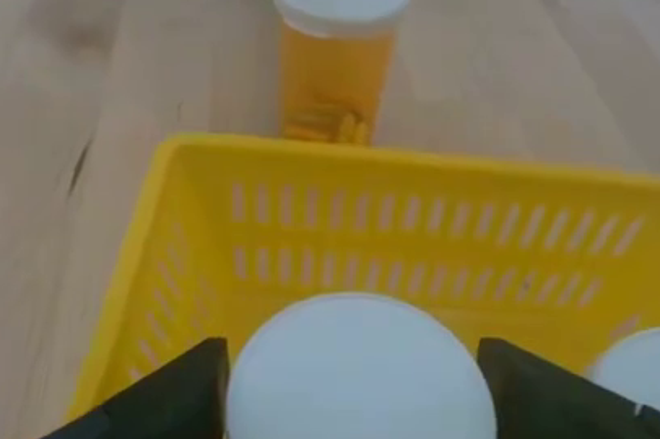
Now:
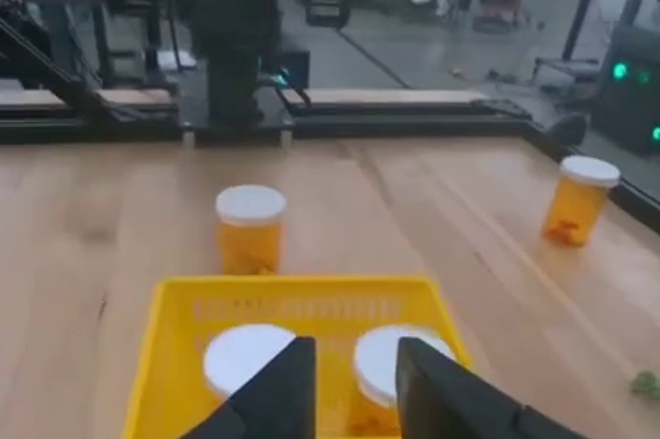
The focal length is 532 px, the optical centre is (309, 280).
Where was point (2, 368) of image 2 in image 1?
out of view
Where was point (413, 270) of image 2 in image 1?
[602, 138]
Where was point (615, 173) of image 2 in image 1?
out of view
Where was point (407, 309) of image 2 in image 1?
[648, 240]
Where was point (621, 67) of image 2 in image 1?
out of view
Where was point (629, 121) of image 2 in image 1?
out of view
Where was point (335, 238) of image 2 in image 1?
[470, 69]
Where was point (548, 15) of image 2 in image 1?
out of view
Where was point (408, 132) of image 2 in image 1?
out of view
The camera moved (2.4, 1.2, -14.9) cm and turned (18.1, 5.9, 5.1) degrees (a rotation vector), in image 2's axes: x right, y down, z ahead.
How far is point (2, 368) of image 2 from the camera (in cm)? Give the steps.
In image 1: out of view, so can't triangulate
Depth ≈ 30.0 cm
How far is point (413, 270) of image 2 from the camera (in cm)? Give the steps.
In image 1: (602, 138)
Lens distortion: small
Without the rotation = (602, 138) rotated by (-18.1, -5.9, -5.1) degrees = (519, 291)
Shift in x = 519 - 413 = 106 px
Pixels from centre = 519 - 309 = 210 px
Depth = (focal length * move right - pixels from centre * move ahead) / shift = (532 * 2.4 - 210 * (-14.9)) / 106 = (1276.8 - (-3129)) / 106 = 4405.8 / 106 = 41.6 cm
